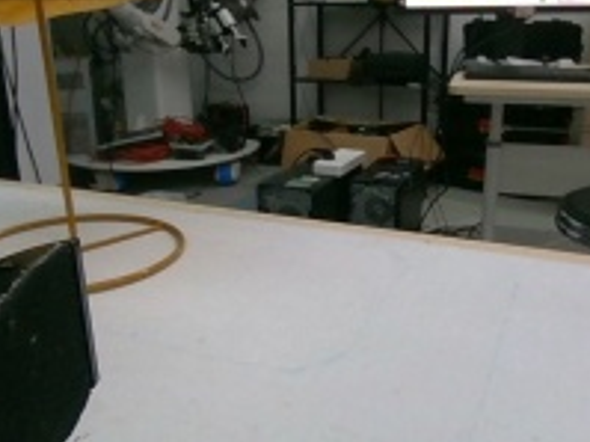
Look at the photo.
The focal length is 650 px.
(1) Need the closer of the point at (256, 155) and the point at (155, 40) to the camera.
Solution: The point at (155, 40)
(2) Let me know the depth of the point at (42, 235). Give it in metres.
Solution: 0.51m
(3) What's the distance from my viewpoint to the point at (380, 117)? Give it in metres.
Solution: 3.33m
